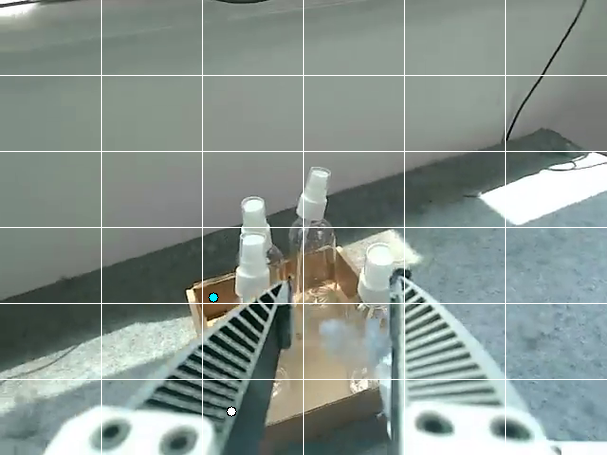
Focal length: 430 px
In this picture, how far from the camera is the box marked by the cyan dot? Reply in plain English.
40.4 centimeters or so.

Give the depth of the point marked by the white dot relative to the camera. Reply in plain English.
It's roughly 8.5 centimeters from the lens.

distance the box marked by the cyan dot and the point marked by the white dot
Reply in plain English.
32.8 centimeters

